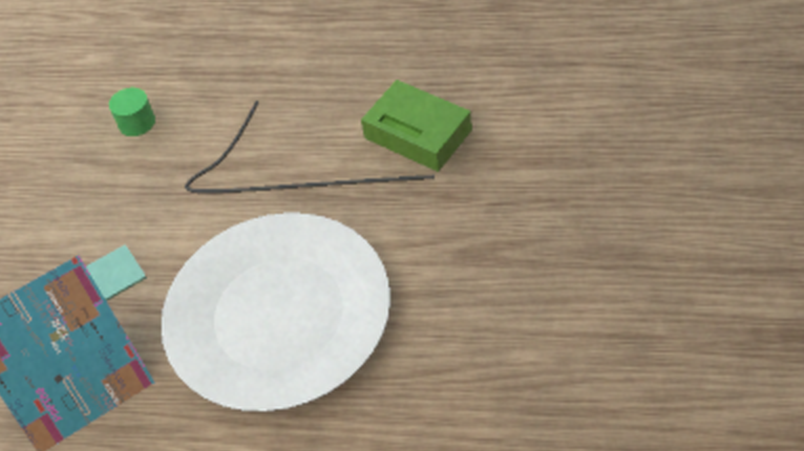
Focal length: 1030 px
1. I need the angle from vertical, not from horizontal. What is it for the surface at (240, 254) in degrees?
73
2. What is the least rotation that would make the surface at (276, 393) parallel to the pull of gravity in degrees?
76
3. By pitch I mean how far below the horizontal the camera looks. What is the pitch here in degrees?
54
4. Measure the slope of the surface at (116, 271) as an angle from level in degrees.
0
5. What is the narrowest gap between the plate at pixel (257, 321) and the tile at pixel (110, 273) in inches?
1.5
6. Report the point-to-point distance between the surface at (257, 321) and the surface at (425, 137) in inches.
9.8
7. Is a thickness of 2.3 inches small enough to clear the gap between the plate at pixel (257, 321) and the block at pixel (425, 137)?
Yep.
